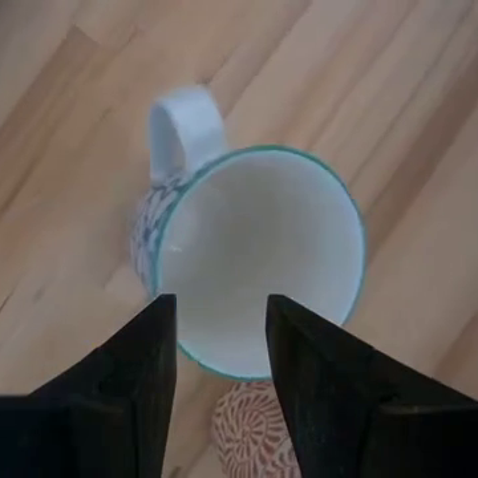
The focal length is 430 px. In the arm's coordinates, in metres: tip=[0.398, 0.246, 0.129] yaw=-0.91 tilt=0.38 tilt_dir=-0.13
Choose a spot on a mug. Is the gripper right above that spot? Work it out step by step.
Mug: at (283, 238)
Going straight down, the gripper lands at: (140, 257)
Gap right in the picture ≈ 0.038 m
Gap up in the picture ≈ 0.017 m
Picture right, in the arm's axes = (cos(yaw), sin(yaw)) = (cos(-0.91), sin(-0.91)) = (0.614, -0.790)
Picture up, in the arm's axes = (-sin(yaw), cos(yaw)) = (0.790, 0.614)
Move = gap right × picture right + gap up × picture up = 0.038 × (0.614, -0.790) + 0.017 × (0.790, 0.614) = (0.037, -0.020) m
New position = tip + move = (0.398, 0.246) + (0.037, -0.020) = (0.435, 0.226) m
Distance to move = √(0.037² + (-0.020)²) = 0.042 m
Lined up (within 0.02 m)? 0.042 ≥ 0.02, so no
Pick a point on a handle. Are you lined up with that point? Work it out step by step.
Handle: at (189, 144)
Going straight down, the gripper lands at: (140, 257)
Gap right in the picture ≈ 0.001 m
Gap up in the picture ≈ 0.050 m
Picture right, in the arm's axes = (cos(yaw), sin(yaw)) = (cos(-0.91), sin(-0.91)) = (0.614, -0.790)
Picture up, in the arm's axes = (-sin(yaw), cos(yaw)) = (0.790, 0.614)
Move = gap right × picture right + gap up × picture up = 0.001 × (0.614, -0.790) + 0.050 × (0.790, 0.614) = (0.040, 0.030) m
New position = tip + move = (0.398, 0.246) + (0.040, 0.030) = (0.438, 0.276) m
Distance to move = √(0.040² + 0.030²) = 0.050 m
Lined up (within 0.02 m)? 0.050 ≥ 0.02, so no
